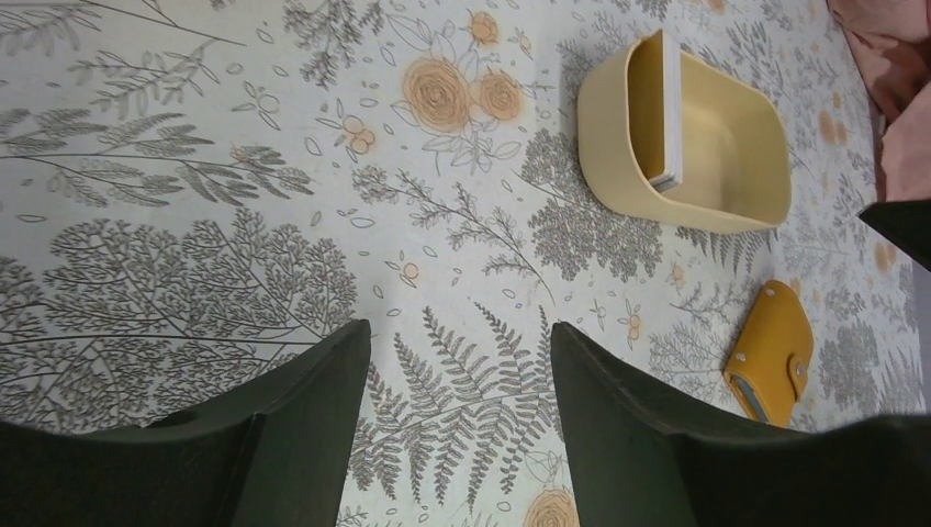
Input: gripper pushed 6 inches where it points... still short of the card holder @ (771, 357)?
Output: No.
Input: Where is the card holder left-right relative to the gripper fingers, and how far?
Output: Right 9.3 inches.
